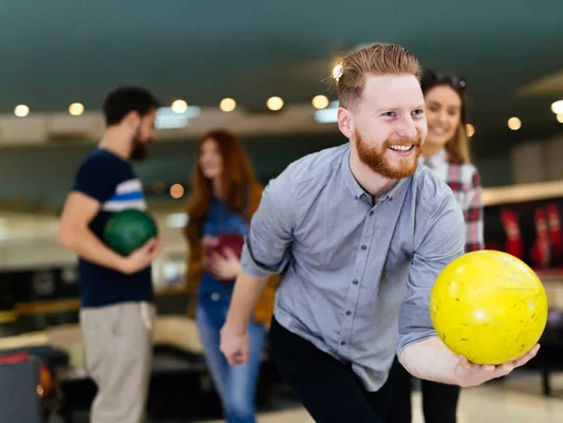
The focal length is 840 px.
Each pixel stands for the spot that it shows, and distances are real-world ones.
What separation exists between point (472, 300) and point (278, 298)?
0.81 meters

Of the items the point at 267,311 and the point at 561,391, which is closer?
the point at 267,311

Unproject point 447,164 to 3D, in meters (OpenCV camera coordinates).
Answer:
(0.59, -0.17, 2.98)

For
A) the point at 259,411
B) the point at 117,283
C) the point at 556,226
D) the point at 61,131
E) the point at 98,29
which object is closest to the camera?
the point at 117,283

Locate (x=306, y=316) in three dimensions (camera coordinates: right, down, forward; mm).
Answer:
(69, 287, 2303)

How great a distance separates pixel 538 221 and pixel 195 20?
5.67 m

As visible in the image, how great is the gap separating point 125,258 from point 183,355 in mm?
4450

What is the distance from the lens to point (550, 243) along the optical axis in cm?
933

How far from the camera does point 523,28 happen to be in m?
5.54

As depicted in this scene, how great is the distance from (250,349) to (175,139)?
542 centimetres

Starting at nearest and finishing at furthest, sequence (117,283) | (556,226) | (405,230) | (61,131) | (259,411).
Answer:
(405,230) → (117,283) → (259,411) → (61,131) → (556,226)

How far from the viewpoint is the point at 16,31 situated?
5009 mm

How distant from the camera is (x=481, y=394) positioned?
6355 mm

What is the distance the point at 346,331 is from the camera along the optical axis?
7.38ft

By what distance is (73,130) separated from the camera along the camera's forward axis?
784cm

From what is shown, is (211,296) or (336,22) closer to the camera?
(211,296)

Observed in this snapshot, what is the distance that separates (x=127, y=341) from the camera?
3.37 m

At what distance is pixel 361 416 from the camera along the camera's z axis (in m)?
2.10

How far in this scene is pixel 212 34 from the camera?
5.40m

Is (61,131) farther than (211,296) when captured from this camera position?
Yes

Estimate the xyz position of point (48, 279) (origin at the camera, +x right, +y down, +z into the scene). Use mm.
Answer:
(-2784, 813, 10079)

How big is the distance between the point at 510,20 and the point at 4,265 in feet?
22.9

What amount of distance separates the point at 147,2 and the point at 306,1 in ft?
3.02
